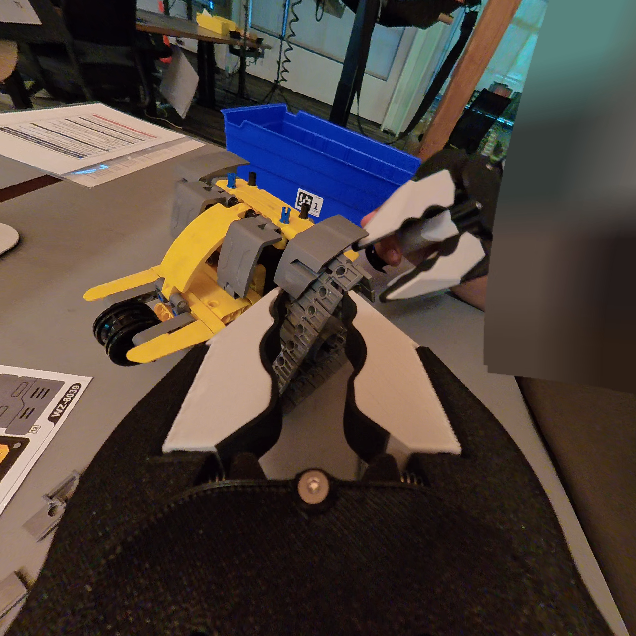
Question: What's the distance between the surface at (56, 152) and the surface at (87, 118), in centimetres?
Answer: Straight-line distance, the surface at (56, 152) to the surface at (87, 118): 16.9 cm.

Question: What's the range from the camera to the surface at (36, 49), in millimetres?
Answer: The distance from the camera to the surface at (36, 49) is 1317 mm.

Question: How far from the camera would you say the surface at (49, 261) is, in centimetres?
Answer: From where the picture was taken, the surface at (49, 261) is about 23.9 cm away.

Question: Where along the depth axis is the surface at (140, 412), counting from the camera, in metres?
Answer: The z-distance from the camera to the surface at (140, 412) is 0.071 m.

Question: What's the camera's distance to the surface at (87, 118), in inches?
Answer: The surface at (87, 118) has a depth from the camera of 18.4 in.

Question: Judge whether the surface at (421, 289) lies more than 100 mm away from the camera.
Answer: Yes

